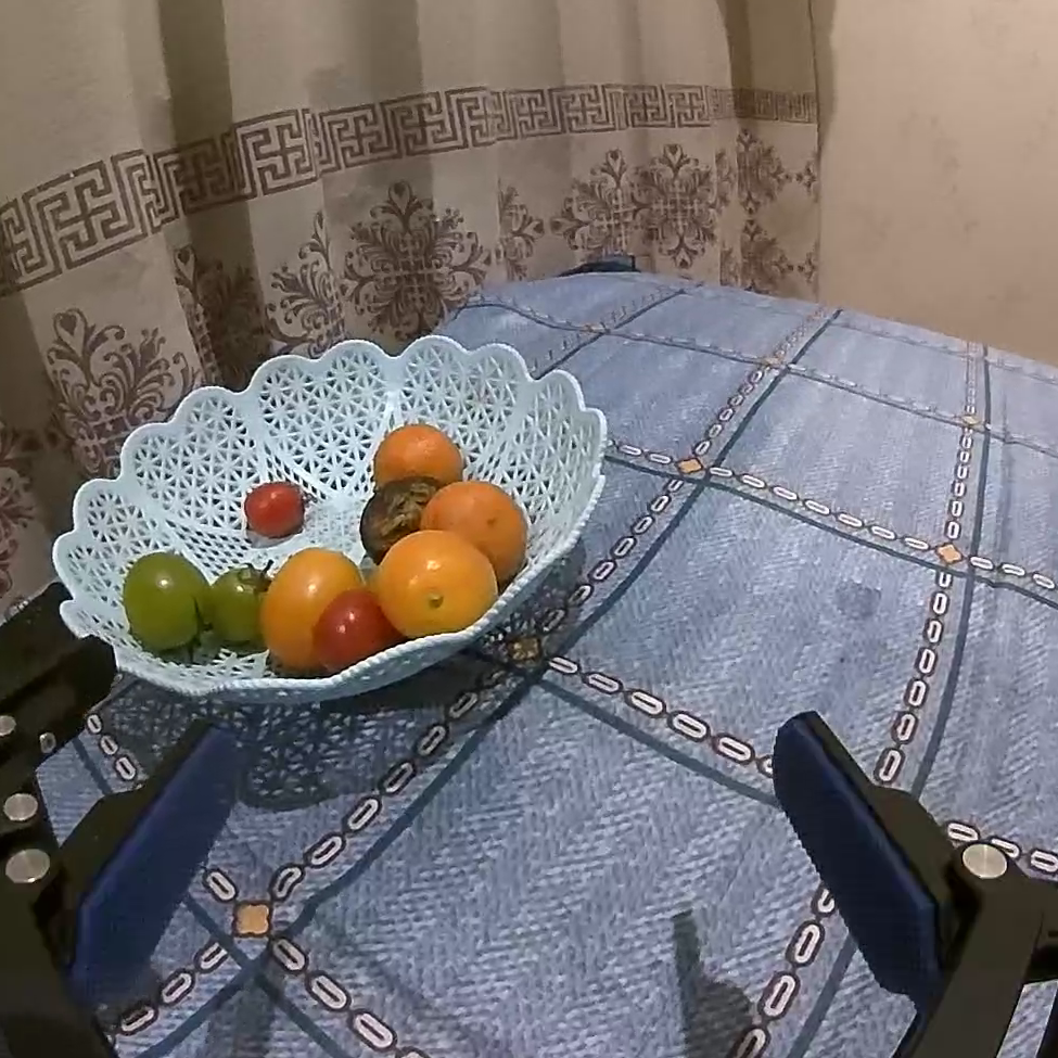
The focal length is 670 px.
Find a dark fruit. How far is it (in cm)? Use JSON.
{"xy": [392, 513], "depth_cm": 24.8}
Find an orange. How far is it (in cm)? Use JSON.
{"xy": [434, 582], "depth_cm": 18.6}
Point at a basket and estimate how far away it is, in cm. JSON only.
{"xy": [307, 424], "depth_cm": 32.1}
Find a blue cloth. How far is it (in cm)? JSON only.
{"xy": [561, 944], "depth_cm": 14.6}
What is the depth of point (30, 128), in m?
0.221
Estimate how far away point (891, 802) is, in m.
0.077
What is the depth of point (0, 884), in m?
0.055
